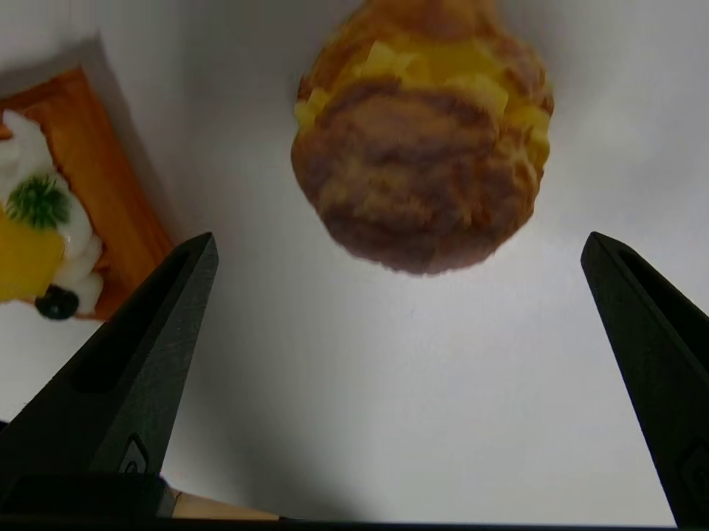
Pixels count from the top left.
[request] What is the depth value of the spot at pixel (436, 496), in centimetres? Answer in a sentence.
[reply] The camera sees the spot at pixel (436, 496) at a depth of 27.0 cm.
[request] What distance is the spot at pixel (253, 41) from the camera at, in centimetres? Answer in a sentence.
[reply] The distance between the lens and the spot at pixel (253, 41) is 16.1 cm.
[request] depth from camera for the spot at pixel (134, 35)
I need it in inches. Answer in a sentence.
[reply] Looking through the camera, the spot at pixel (134, 35) is about 6.4 in away.
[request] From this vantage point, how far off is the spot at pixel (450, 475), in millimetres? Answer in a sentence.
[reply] The range from the camera to the spot at pixel (450, 475) is 260 mm.
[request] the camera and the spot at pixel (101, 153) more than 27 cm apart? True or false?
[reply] False
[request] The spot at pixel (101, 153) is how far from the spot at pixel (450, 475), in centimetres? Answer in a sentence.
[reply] The straight-line distance between the spot at pixel (450, 475) and the spot at pixel (101, 153) is 22.8 cm.
